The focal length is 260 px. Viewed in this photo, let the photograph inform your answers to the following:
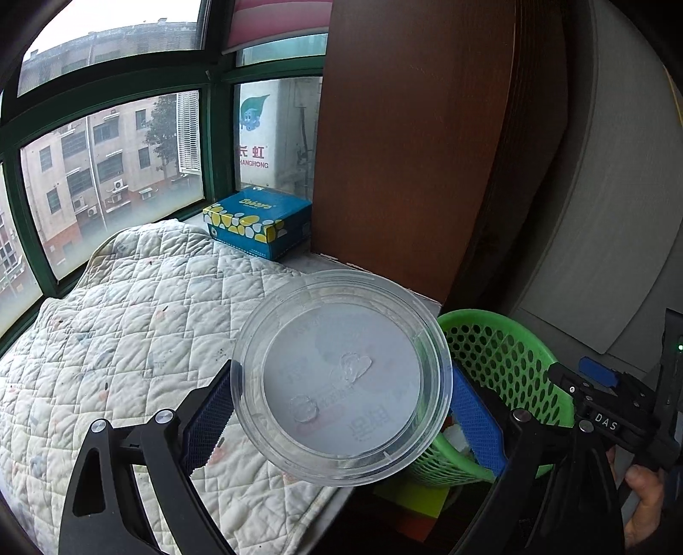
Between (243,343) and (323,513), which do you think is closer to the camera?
(243,343)

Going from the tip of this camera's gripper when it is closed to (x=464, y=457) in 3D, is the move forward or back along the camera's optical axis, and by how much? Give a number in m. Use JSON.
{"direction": "forward", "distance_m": 0.069}

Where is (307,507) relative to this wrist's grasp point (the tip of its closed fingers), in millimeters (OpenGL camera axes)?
(-33, -184, -67)

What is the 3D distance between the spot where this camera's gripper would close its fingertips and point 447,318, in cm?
26.8

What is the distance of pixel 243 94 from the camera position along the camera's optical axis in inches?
30.18

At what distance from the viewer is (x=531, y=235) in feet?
1.872

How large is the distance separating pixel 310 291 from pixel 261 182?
101.2 centimetres

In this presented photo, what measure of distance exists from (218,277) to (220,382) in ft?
1.394

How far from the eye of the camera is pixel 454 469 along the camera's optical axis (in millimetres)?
232

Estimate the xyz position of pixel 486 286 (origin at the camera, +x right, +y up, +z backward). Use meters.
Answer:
(0.451, 0.014, -0.725)

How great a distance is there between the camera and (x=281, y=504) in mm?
195

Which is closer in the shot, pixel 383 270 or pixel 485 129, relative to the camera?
pixel 485 129

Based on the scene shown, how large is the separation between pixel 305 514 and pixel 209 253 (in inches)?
20.50

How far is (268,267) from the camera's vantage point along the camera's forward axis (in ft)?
1.618

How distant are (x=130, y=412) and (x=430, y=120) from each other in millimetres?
582

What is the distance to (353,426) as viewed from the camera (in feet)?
0.328

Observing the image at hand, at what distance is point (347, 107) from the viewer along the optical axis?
35.0 cm

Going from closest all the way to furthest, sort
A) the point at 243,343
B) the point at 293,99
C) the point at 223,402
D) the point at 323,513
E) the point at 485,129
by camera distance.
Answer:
the point at 223,402 < the point at 243,343 < the point at 323,513 < the point at 485,129 < the point at 293,99

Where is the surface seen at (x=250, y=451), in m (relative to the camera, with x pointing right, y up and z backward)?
(-0.100, -0.178, -0.240)

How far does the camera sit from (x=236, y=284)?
0.453 m

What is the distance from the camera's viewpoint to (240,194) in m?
0.600

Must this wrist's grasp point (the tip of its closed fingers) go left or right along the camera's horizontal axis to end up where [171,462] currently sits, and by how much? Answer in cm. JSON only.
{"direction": "left", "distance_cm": 4.5}

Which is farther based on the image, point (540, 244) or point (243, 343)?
point (540, 244)

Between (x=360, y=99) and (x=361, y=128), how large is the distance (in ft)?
0.169

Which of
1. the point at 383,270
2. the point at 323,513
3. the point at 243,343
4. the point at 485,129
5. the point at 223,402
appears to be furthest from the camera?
the point at 383,270

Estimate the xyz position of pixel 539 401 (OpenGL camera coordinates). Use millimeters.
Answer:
(318, -178, -303)

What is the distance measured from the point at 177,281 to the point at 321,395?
0.467 meters
